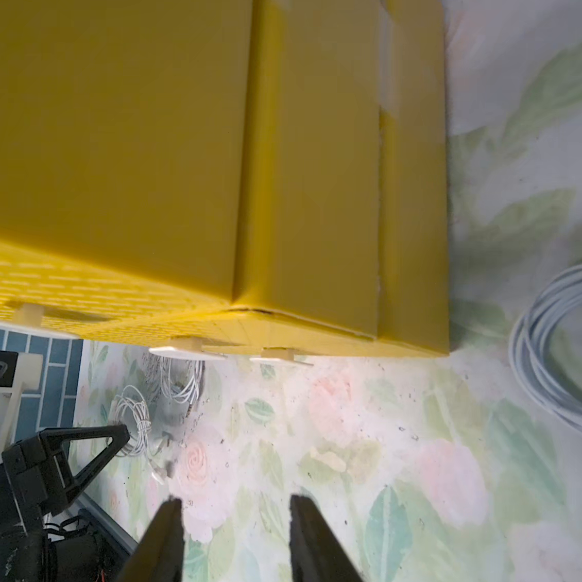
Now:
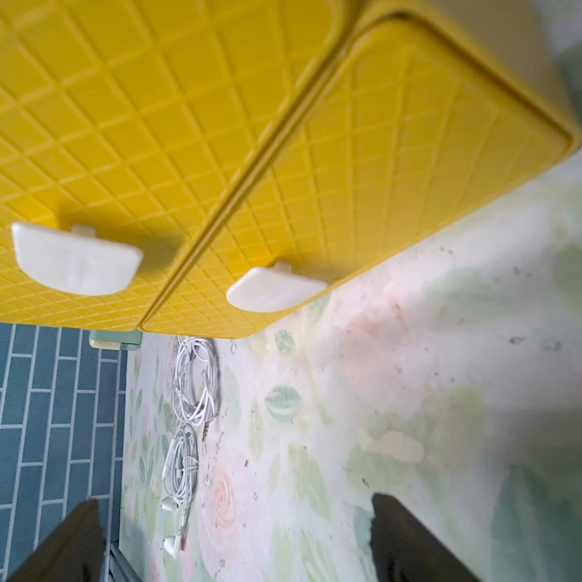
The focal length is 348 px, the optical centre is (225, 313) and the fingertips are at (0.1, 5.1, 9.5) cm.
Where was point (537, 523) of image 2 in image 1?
[389, 512]
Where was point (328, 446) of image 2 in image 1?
[289, 448]
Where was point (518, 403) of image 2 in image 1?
[395, 458]
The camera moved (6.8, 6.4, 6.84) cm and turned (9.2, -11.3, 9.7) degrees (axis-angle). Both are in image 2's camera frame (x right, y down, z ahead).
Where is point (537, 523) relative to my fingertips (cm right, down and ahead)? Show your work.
In image 1: (389, 512)
Lens distortion: small, but non-square pixels can throw off triangulation
Estimated depth ≈ 9.1 cm
Right of the camera ≈ 8.2 cm
Down from the camera ≈ 5.1 cm
From the fingertips = (right, down, depth) - fingertips = (8.2, 5.1, 9.1) - (0.1, 5.1, 9.5) = (8.1, 0.0, -0.4) cm
Is that point where the fingertips would close? no
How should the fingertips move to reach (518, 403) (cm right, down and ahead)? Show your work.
In image 1: (395, 458)
Lens distortion: small, but non-square pixels can throw off triangulation
Estimated depth ≈ 9.8 cm
Right of the camera ≈ 8.2 cm
Down from the camera ≈ 2.3 cm
From the fingertips = (right, down, depth) - fingertips = (8.2, 2.3, 9.8) - (0.1, 5.1, 9.5) = (8.1, -2.8, 0.3) cm
Is that point where the fingertips would close? no
